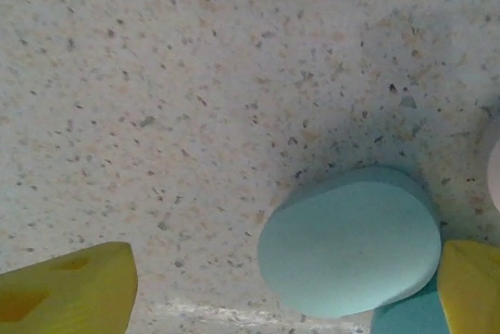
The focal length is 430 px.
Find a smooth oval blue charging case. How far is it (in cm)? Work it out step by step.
Pixel: (351, 246)
Endpoints: (262, 275), (434, 215)
Size in pixels = √((434 - 262)² + (275 - 215)²) = 182 px
Real size ≈ 6.0 cm
Depth = focal length × real size / size in pixels = 430 × 6.0 / 182 = 14.2 cm
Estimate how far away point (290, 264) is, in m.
0.139
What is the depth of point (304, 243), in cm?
13.5
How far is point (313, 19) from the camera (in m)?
0.149
